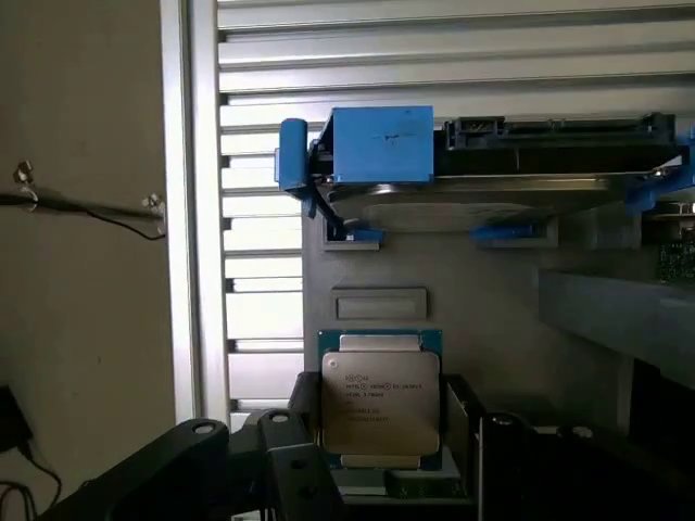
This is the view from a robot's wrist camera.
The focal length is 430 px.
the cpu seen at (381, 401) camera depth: 13.7 centimetres.
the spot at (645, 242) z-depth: 22.5 centimetres.
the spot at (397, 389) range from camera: 13.7 centimetres.
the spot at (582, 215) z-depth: 25.7 centimetres.
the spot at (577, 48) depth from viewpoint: 26.1 centimetres.
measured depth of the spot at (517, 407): 26.3 centimetres.
